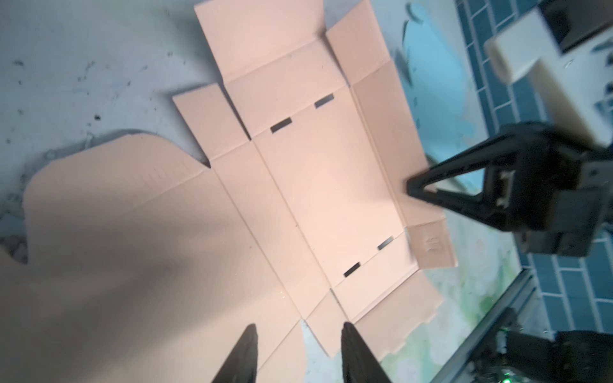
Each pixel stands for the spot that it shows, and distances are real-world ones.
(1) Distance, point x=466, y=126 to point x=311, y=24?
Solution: 18.3 inches
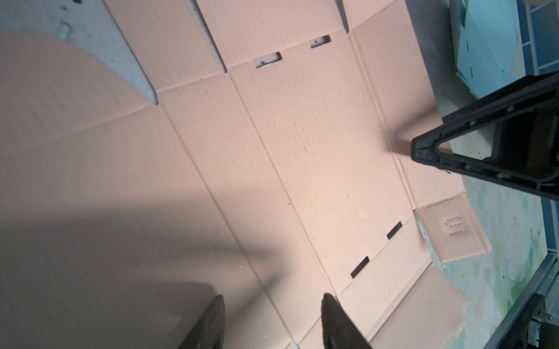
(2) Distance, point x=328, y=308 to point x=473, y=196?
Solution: 11.8 inches
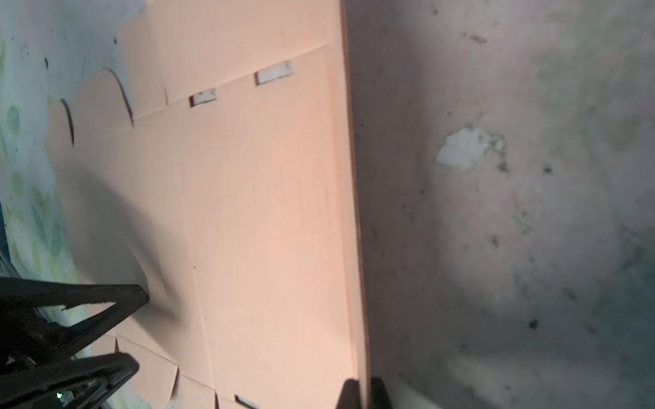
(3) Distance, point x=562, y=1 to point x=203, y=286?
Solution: 6.7 inches
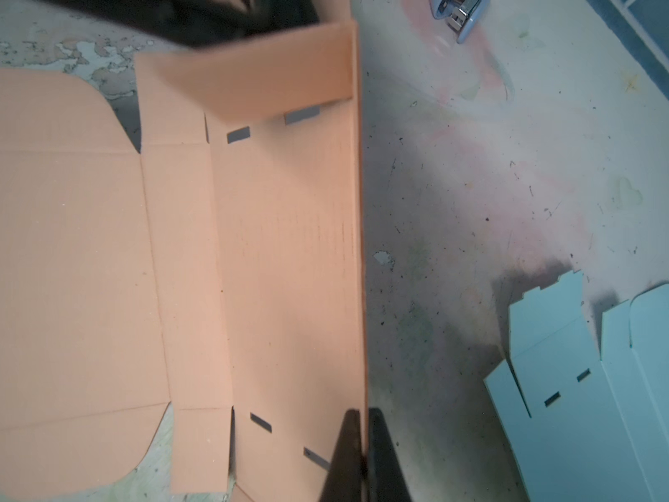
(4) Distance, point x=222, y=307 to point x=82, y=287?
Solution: 2.7 inches
